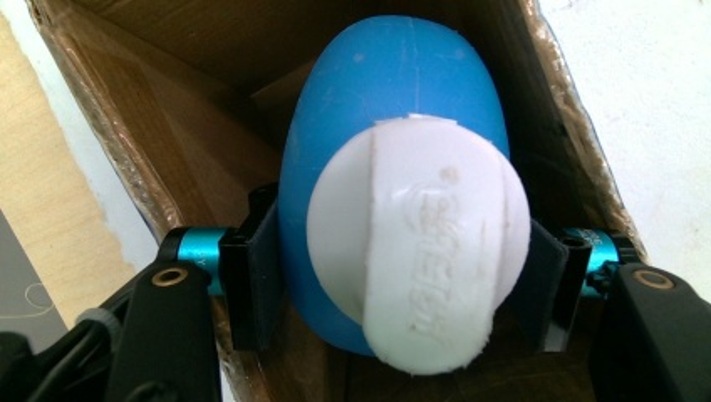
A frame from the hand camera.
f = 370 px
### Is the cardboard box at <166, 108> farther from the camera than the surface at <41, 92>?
nope

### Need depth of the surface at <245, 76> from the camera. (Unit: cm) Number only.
19.9

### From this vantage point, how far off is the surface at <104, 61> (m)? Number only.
0.090

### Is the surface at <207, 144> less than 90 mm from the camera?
nope

